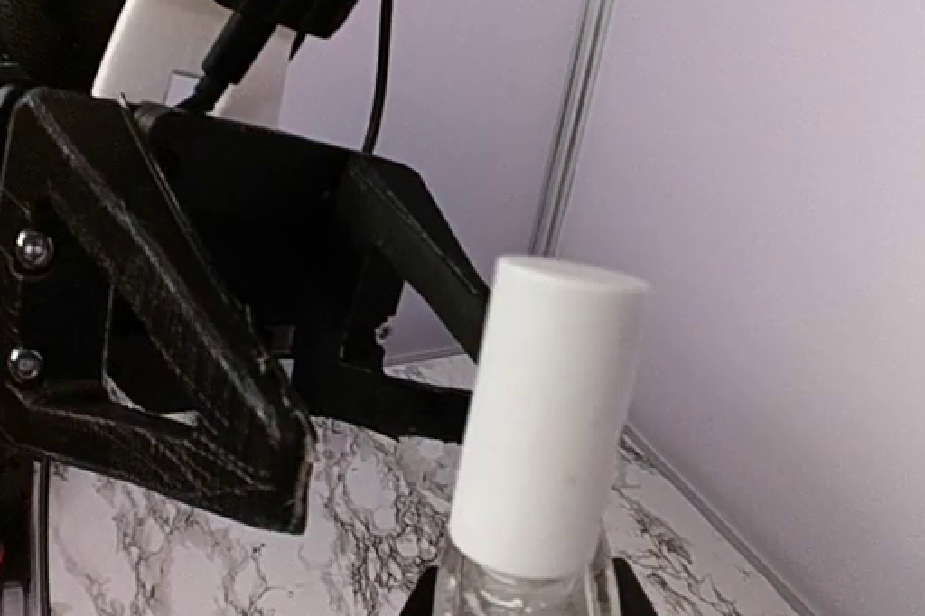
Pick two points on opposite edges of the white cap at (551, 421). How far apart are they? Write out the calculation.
True size ≈ 1.4 cm
Edge pixels: (472, 407), (619, 434)
Size in the image = sqrt((619 - 472)^2 + (434 - 407)^2) = 149 px
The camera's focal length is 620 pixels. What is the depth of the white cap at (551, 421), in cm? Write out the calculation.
Depth = focal length * true size / size in the image = 620 * 1.4 / 149 = 5.8 cm
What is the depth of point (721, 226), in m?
0.690
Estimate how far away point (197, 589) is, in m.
0.472
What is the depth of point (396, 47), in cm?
70.1
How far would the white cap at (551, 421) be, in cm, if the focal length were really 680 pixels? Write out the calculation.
Depth = focal length * true size / size in the image = 680 * 1.4 / 149 = 6.4 cm
